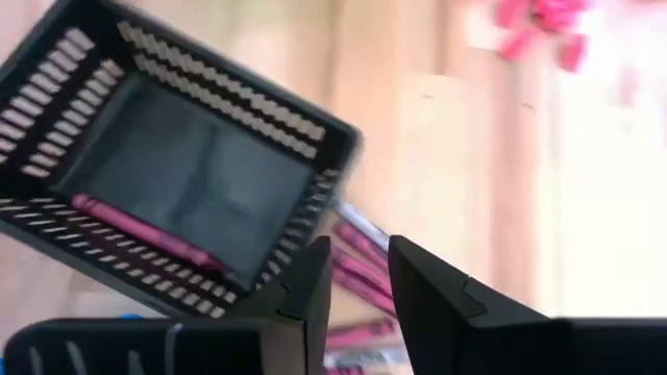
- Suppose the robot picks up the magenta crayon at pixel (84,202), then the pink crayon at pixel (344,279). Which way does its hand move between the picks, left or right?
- Right.
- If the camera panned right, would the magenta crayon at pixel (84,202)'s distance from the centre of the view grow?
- Yes.
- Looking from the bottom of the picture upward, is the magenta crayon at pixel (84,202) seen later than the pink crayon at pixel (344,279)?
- Yes.
